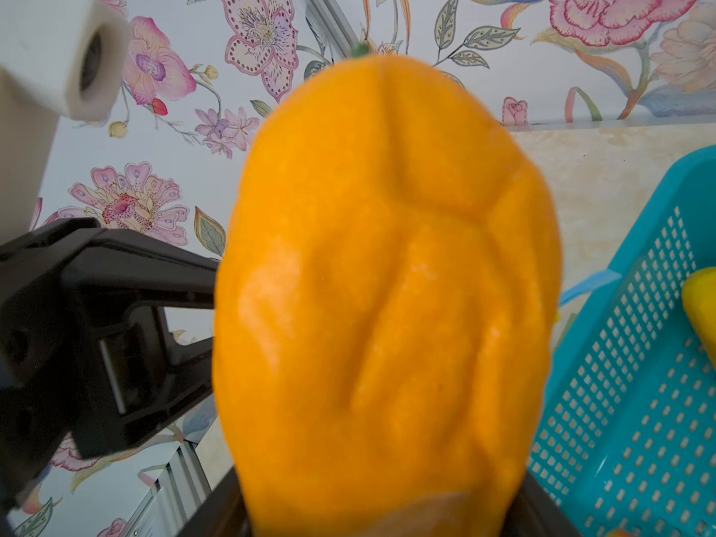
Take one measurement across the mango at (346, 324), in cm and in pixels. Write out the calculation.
Physical size ≈ 6.5 cm
Edges: (215, 320), (550, 332)
Size in the image = √((550 - 215)² + (332 - 320)²) = 335 px
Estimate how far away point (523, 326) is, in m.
0.065
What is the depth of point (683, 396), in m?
0.280
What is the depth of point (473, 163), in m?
0.063
